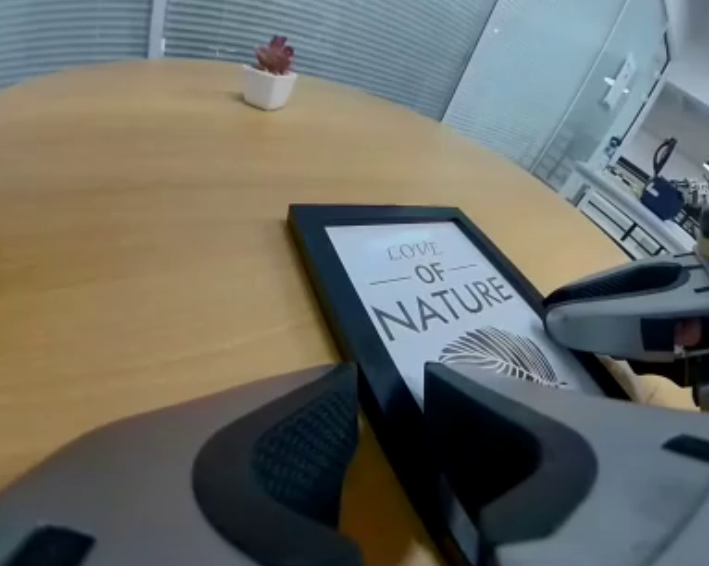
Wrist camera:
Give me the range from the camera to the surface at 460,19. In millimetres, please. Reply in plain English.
The distance from the camera to the surface at 460,19 is 707 millimeters.
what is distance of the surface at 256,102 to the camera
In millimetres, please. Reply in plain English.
The z-distance from the camera to the surface at 256,102 is 294 millimeters.
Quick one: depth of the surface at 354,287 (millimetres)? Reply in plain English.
The range from the camera to the surface at 354,287 is 142 millimeters.
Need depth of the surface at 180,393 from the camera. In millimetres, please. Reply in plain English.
Relative to the camera, the surface at 180,393 sits at a depth of 96 millimeters.
